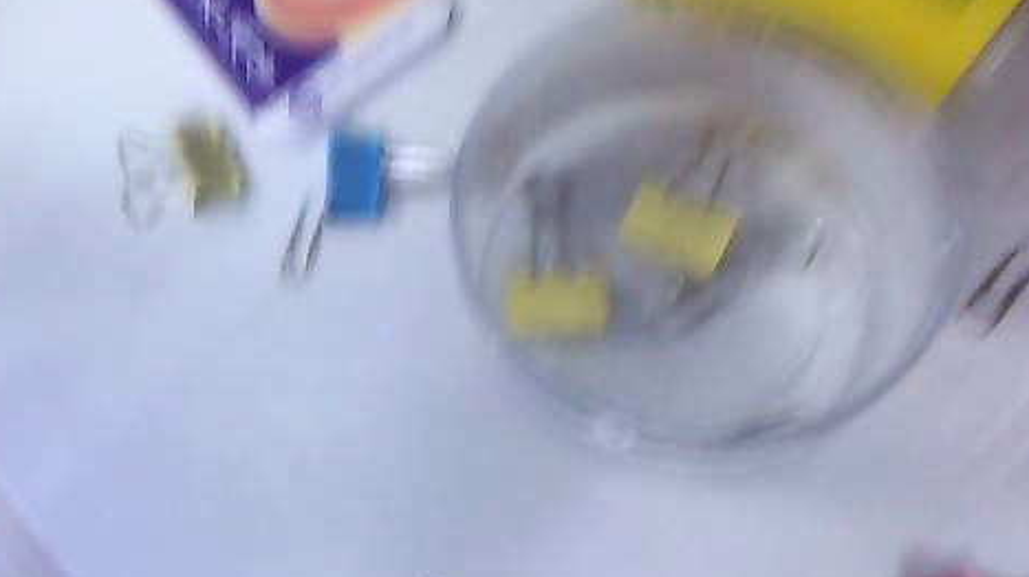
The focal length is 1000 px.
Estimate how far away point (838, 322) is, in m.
0.248
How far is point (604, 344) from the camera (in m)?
0.256
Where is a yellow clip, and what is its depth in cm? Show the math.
Position in the image: (670, 227)
Endpoints: (628, 205), (727, 249)
Size in the image = sqrt((727 - 628)^2 + (249 - 205)^2) = 108 px
Real size: about 2.6 cm
Distance from the camera = focal length * real size / size in the image = 1000 * 2.6 / 108 = 24.1 cm
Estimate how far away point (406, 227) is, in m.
0.279
